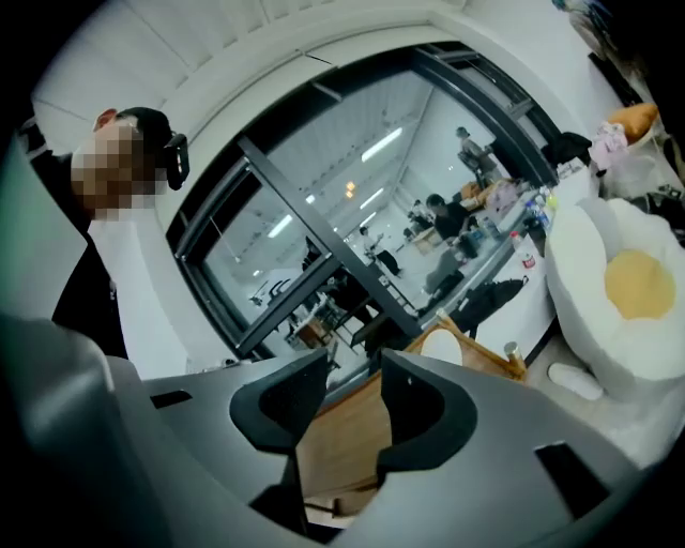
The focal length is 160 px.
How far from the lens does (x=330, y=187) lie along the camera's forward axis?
3.623 meters

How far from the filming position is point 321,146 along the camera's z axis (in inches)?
93.02

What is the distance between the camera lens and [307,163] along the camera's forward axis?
99.03 inches

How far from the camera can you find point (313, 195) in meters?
3.229

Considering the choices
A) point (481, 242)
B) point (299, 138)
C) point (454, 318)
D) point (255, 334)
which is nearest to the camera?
point (454, 318)

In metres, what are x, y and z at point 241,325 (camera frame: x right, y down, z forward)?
(-0.724, 0.369, 0.936)

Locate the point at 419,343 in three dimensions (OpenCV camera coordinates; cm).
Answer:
(20.0, 20.7, 42.0)

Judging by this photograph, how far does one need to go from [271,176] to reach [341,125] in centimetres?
247.0

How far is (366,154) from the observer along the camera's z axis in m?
2.855

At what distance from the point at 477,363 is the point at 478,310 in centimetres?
51.1

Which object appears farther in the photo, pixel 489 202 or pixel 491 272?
pixel 489 202

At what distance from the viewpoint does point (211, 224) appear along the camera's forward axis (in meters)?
0.835

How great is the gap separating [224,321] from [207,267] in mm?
475

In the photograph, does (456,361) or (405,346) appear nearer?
(456,361)

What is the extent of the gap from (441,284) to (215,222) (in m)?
1.567

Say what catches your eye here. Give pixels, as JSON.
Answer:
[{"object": "table", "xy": [344, 443]}]

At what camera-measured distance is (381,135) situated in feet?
9.919

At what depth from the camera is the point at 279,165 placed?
2.149 metres
